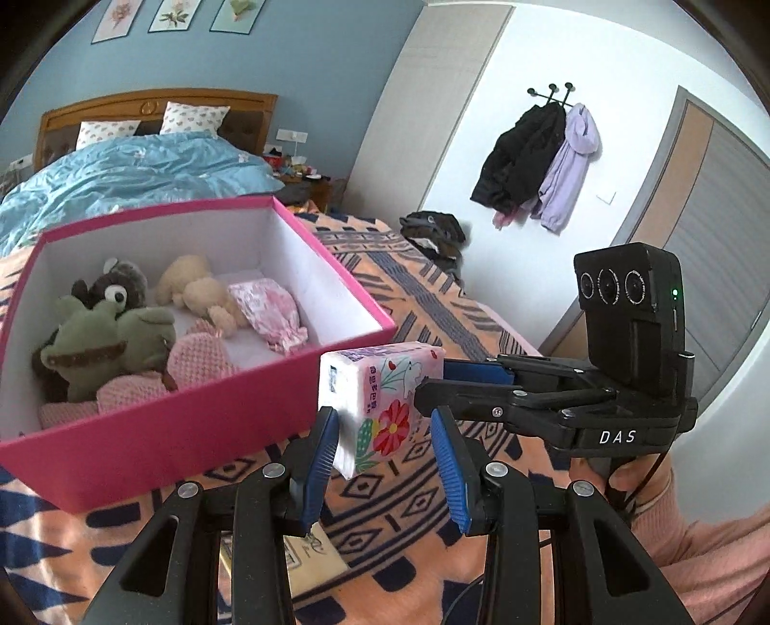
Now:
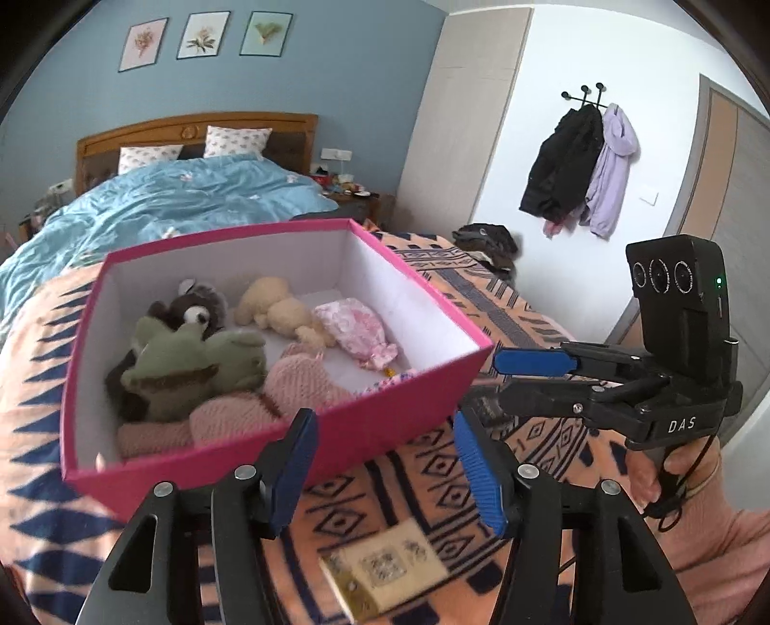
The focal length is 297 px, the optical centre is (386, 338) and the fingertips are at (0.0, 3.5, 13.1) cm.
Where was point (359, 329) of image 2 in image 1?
[270, 309]
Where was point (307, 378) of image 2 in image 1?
[203, 354]
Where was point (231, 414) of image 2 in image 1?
[134, 390]
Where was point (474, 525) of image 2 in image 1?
[382, 518]
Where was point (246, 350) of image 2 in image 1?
[154, 328]
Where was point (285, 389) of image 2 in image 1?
[182, 365]
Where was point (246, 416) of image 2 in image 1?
[145, 392]
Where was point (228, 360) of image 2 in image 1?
[136, 337]
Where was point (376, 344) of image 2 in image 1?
[285, 326]
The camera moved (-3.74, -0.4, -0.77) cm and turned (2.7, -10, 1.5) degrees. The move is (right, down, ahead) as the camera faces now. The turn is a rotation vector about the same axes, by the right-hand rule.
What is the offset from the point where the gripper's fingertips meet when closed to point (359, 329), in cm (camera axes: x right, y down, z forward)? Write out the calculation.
Match in image 1: (270, 309)
Lens distortion: too large to triangulate
Depth: about 30.0 cm
Right of the camera = (x - centre x) * depth / focal length = (359 - 386) * 30.0 / 297 = -2.7 cm
Down from the camera = (y - centre y) * depth / focal length = (329 - 338) * 30.0 / 297 = -0.9 cm
From the fingertips = (right, down, depth) - fingertips = (-2.7, -0.9, 30.0) - (0.0, 3.5, 13.1) = (-2.7, -4.4, 16.9) cm
Between the fingers? no
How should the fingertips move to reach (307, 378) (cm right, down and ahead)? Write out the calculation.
Match in image 1: (203, 354)
Lens distortion: too large to triangulate
Depth: about 20.5 cm
Right of the camera: about -5.6 cm
Down from the camera: about 2.8 cm
From the fingertips = (right, down, depth) - fingertips = (-5.6, 2.8, 20.5) - (0.0, 3.5, 13.1) = (-5.6, -0.7, 7.4) cm
Between the fingers? no
